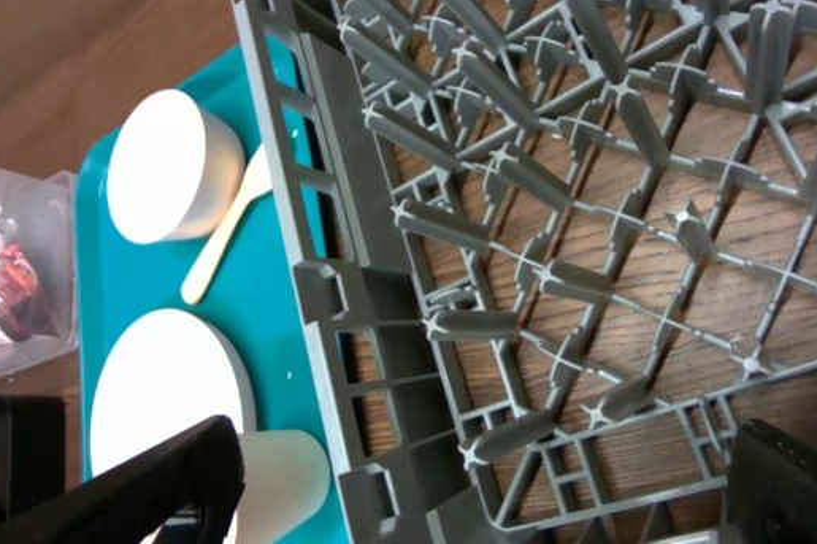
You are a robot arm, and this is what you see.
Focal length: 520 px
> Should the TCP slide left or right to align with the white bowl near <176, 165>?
left
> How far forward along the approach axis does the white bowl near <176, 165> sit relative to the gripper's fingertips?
0.298 metres
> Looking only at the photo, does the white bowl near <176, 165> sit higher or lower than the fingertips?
higher
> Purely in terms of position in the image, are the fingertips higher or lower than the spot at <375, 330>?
lower
